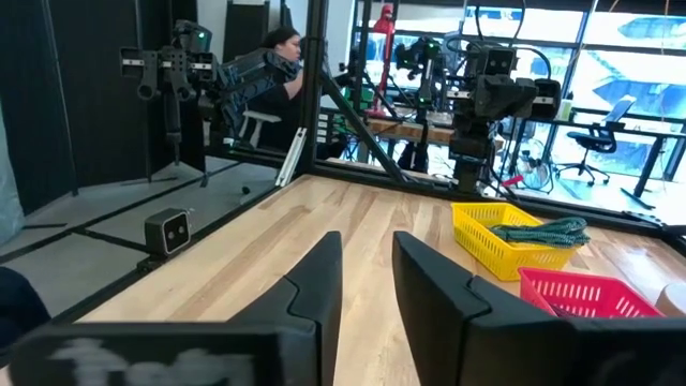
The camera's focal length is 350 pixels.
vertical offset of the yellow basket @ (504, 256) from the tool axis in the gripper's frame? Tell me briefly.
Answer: It's 0.176 m down.
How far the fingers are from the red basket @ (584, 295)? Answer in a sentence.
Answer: The gap from the gripper tips to the red basket @ (584, 295) is around 0.381 m.
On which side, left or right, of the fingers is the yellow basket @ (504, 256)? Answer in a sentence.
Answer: In the photo, the yellow basket @ (504, 256) is found to the right of the gripper.
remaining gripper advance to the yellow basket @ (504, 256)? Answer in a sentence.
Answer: Ignoring sideways offset, the yellow basket @ (504, 256) is ahead of the fingertips along the approach axis by 0.287 m.
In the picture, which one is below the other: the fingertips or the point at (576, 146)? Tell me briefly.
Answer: The fingertips appear below the point at (576, 146) in the picture.
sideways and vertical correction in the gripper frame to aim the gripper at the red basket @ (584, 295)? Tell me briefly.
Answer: The gripper should go 0.255 m right and 0.183 m down.
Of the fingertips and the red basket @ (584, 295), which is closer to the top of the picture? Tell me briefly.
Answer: The fingertips are nearer the top of the picture than the red basket @ (584, 295).
